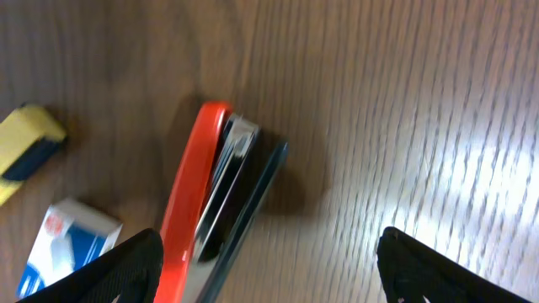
In the left-right direction, how far is the yellow highlighter from the fingers (centimeters)? Reply in plain English.
It's 10.6 centimeters left.

Robot self-check: advance 10 centimeters in gripper direction; still short of the yellow highlighter? Reply YES or NO.
NO.

up or down, end-effector frame, gripper line to the yellow highlighter, how far
In centimeters, please. Reply in plain English.
Roughly 2.7 centimeters up.

